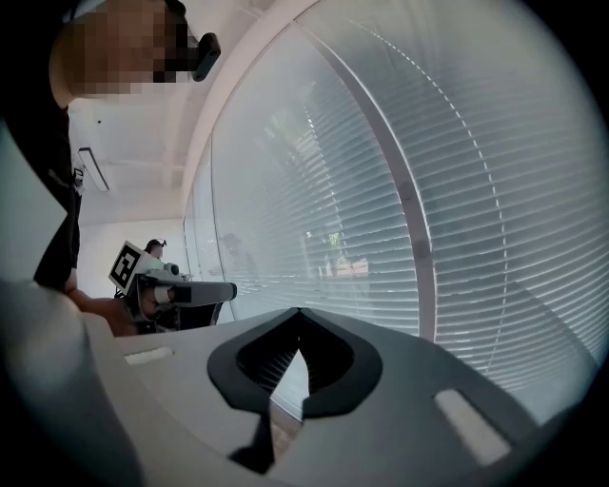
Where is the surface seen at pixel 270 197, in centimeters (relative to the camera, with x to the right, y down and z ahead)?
(-13.1, -16.9, 55.1)

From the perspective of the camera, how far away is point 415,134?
0.730 ft

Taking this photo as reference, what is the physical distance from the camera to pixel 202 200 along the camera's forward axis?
1274 mm

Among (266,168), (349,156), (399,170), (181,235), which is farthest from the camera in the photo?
(181,235)

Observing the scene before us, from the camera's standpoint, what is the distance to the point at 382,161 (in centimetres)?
28.6

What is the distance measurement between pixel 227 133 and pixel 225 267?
3.143 feet

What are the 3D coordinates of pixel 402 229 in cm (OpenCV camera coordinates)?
(21.3, -2.2, 27.7)

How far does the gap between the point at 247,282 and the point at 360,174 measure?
0.715 m

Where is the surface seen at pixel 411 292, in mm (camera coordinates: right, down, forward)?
(242, 118, 270)

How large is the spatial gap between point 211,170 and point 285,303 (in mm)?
1216

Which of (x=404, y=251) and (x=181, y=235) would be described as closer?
(x=404, y=251)

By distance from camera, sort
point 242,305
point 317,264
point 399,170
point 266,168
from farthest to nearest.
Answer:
point 242,305
point 266,168
point 317,264
point 399,170

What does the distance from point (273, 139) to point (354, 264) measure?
564mm

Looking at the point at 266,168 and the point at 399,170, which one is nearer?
the point at 399,170

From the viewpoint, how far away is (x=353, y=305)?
36.9 centimetres

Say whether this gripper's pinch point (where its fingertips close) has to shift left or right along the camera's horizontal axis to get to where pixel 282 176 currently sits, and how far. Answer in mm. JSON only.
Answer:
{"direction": "left", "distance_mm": 73}

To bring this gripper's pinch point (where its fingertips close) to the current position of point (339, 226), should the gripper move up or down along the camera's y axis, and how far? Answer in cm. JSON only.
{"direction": "up", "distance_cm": 8.9}

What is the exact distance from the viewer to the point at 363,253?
1.132 feet

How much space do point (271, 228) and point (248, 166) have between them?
1.176ft

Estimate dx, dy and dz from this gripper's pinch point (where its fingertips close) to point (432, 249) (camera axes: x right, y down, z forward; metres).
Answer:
(0.266, -0.033, 0.127)

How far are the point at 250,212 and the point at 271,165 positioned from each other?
0.243m

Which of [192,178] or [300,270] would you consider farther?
[192,178]

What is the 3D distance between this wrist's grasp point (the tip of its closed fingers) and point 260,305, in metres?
0.674

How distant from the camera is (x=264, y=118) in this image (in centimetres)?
54.8

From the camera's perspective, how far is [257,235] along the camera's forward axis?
0.630 meters

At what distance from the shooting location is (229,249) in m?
0.847

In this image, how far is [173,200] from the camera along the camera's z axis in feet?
9.170
